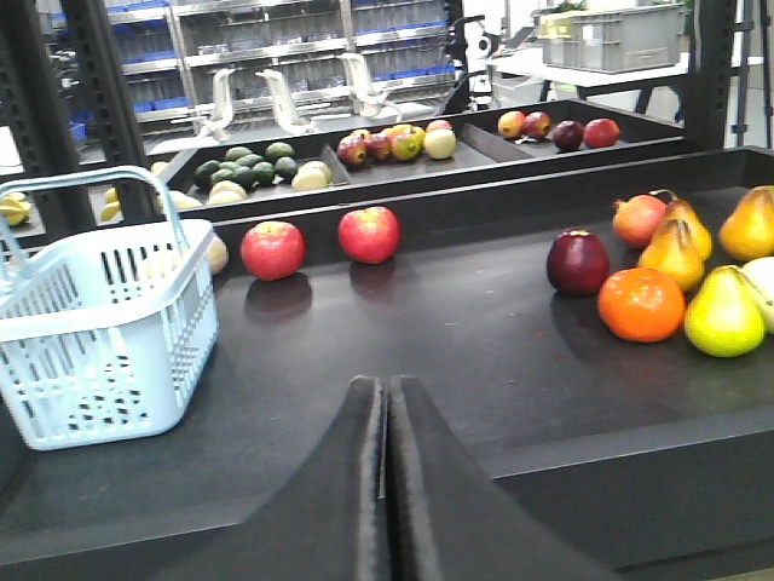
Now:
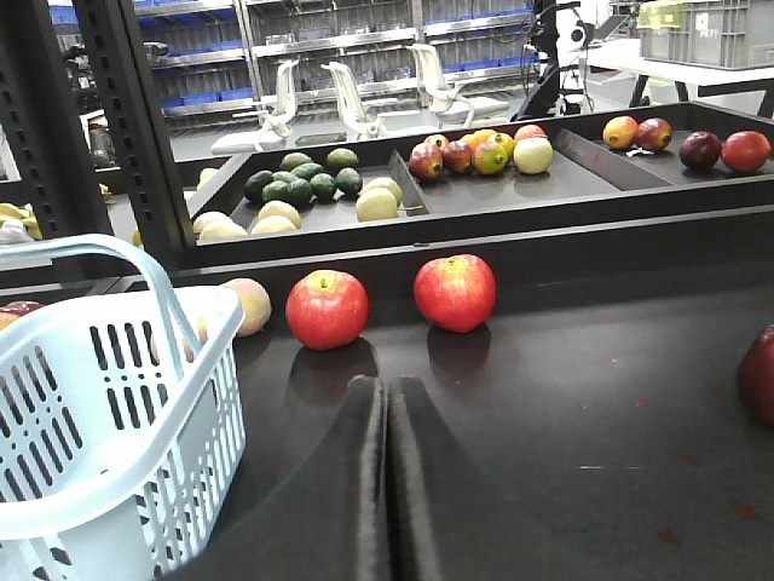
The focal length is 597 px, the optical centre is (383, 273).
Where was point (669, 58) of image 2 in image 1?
[564, 64]
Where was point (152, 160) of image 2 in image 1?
[128, 143]
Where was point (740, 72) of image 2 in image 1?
[618, 74]
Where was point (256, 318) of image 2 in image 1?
[217, 262]
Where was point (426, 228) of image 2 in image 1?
[348, 193]
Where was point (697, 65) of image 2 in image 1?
[585, 70]
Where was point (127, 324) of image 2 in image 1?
[128, 249]
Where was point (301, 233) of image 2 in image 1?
[248, 202]
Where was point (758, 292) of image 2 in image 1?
[586, 227]
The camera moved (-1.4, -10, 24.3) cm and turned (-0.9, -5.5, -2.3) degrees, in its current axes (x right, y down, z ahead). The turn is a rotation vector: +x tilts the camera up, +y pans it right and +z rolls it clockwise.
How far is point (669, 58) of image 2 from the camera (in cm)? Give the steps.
Match in image 1: (564, 64)
Lens distortion: small
Without the rotation = (564, 64) rotated by (0.9, 5.5, 2.3) degrees = (639, 55)
Parallax in x = 639 - 669 = -30 px
Pixels from centre = 639 - 383 = 256 px
Depth = (focal length * move right - pixels from centre * move ahead) / parallax = (597 * (-1.4) - 256 * 24.3) / (-30) = (-835.8 - 6220.8) / (-30) = -7056.6 / (-30) = 235.2 cm
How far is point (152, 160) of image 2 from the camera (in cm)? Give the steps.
Match in image 1: (128, 143)
Lens distortion: small
Without the rotation = (128, 143) rotated by (0.9, 5.5, 2.3) degrees = (198, 129)
Parallax in x = 198 - 152 = 46 px
Pixels from centre = 198 - 383 = -185 px
Depth = (focal length * move right - pixels from centre * move ahead) / parallax = (597 * (-1.4) - (-185) * 24.3) / 46 = (-835.8 - (-4495.5)) / 46 = 3659.7 / 46 = 79.6 cm
